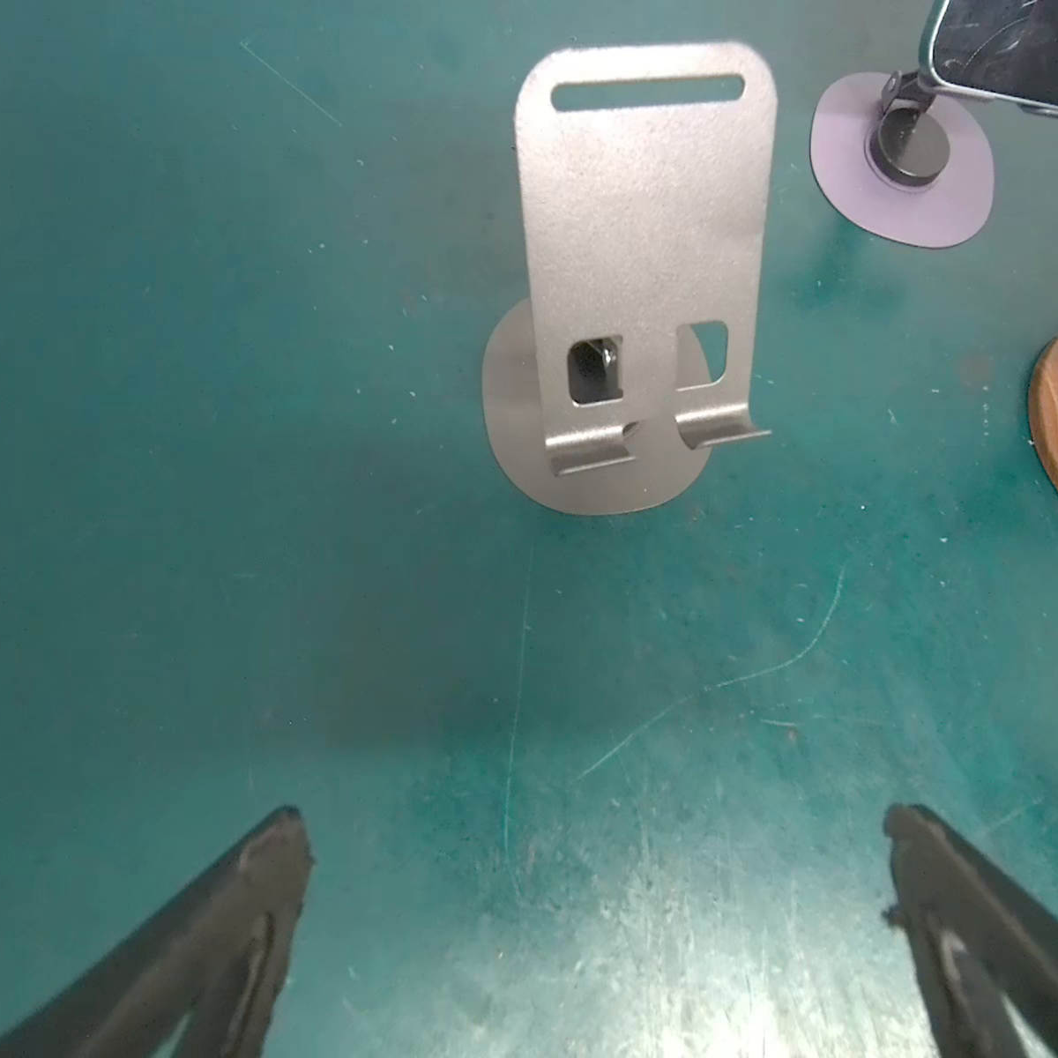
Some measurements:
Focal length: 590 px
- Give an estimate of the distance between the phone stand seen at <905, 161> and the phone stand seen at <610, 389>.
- 190 mm
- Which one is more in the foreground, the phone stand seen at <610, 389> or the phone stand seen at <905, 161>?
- The phone stand seen at <610, 389>
